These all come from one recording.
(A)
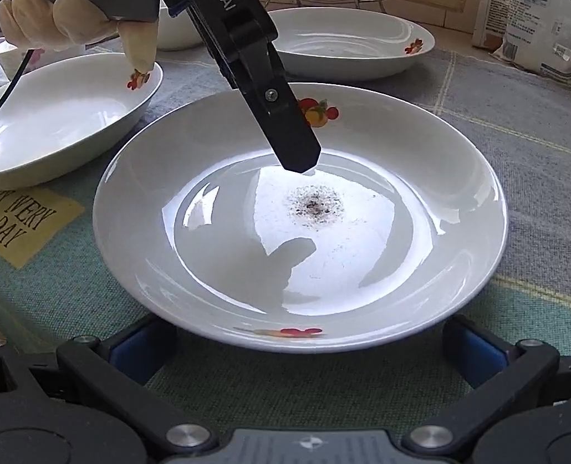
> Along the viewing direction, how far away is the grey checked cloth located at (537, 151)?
25.3 cm
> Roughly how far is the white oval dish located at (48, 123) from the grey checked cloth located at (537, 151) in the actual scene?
36.8 cm
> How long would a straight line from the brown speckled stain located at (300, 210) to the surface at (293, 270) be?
3.4 cm
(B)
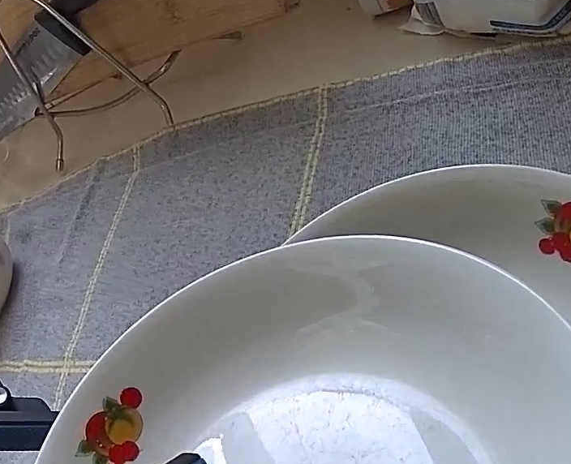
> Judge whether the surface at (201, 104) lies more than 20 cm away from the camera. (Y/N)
Y
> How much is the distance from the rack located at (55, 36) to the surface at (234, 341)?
30.2 cm
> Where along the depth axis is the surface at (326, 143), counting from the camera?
31.2 cm
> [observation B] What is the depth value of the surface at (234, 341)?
17.7 cm
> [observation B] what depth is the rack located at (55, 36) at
38.0 cm
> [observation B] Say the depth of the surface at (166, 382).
18.1 cm
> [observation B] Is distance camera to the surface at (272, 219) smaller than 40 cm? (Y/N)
Y
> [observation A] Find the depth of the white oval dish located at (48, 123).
27.6 cm
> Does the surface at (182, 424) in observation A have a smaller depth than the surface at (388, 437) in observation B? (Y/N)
Y
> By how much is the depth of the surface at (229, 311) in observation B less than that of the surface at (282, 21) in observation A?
21.7 cm
